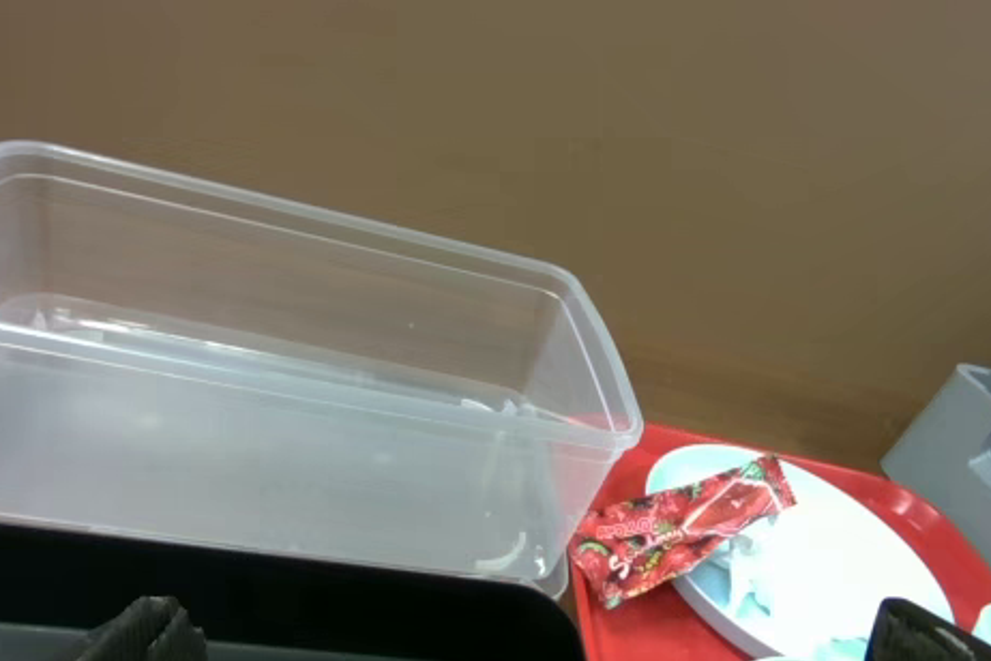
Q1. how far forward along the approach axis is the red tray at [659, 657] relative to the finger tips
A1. About 0.16 meters.

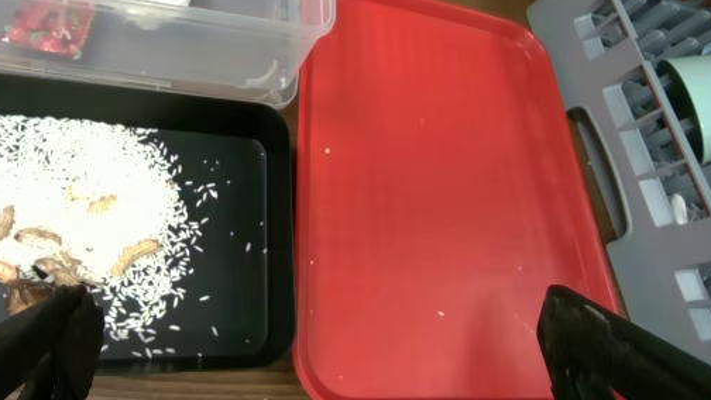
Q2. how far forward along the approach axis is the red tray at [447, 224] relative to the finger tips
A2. About 0.26 meters.

